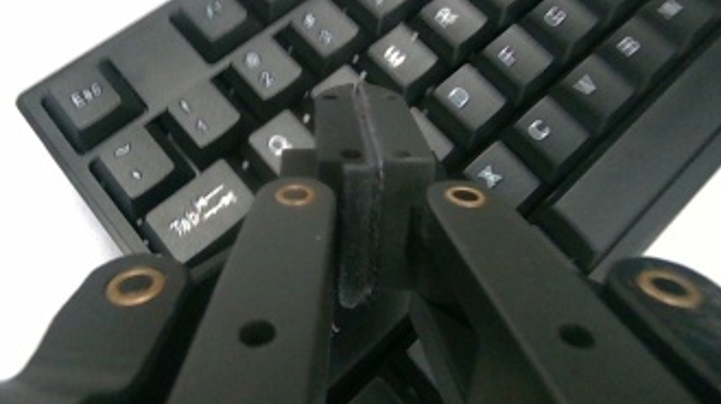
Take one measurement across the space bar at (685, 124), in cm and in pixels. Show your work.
Physical size ≈ 1.5 cm
Opposite edges: (659, 99), (704, 143)
Apparent size = √((704 - 659)² + (143 - 99)²) = 63 px
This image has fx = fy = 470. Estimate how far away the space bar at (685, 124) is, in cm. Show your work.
Distance from the camera = focal length × physical size / apparent size = 470 × 1.5 / 63 = 11.2 cm
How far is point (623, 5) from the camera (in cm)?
13.0
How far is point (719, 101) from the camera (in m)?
0.121
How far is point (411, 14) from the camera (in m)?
0.128
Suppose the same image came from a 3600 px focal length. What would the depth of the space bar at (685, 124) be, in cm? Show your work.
Distance from the camera = focal length × physical size / apparent size = 3600 × 1.5 / 63 = 85.7 cm
